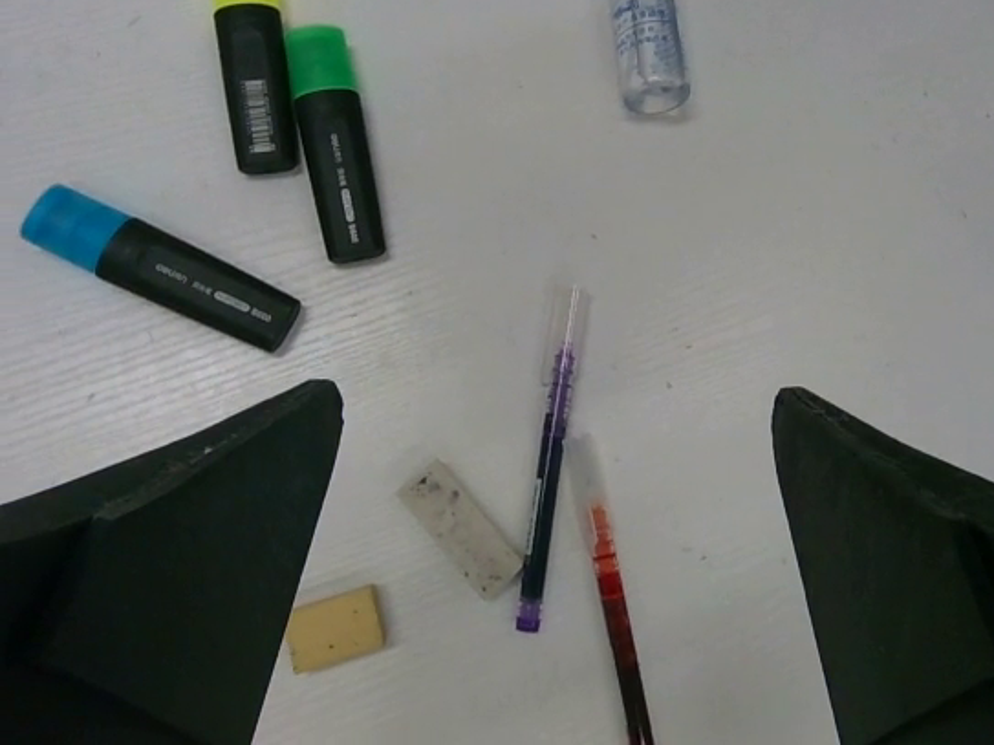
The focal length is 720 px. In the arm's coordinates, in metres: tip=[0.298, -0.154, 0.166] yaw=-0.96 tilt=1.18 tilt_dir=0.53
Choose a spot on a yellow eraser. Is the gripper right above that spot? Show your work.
Yellow eraser: pixel (335, 630)
Spot straight below the gripper: (495, 462)
Error right in the picture ≈ -0.056 m
Error up in the picture ≈ -0.062 m
Picture right, in the arm's axes = (cos(yaw), sin(yaw)) = (cos(-0.96), sin(-0.96)) = (0.574, -0.819)
Picture up, in the arm's axes = (-sin(yaw), cos(yaw)) = (0.819, 0.574)
Move = error right * picture right + error up * picture up = -0.056 * (0.574, -0.819) + (-0.062) * (0.819, 0.574) = (-0.083, 0.010) m
New position = tip + move = (0.298, -0.154) + (-0.083, 0.010) = (0.215, -0.144) m
Length of the move = sqrt((-0.083)^2 + 0.010^2) = 0.084 m
Lined up (within 0.02 m)? 0.084 >= 0.02, so no
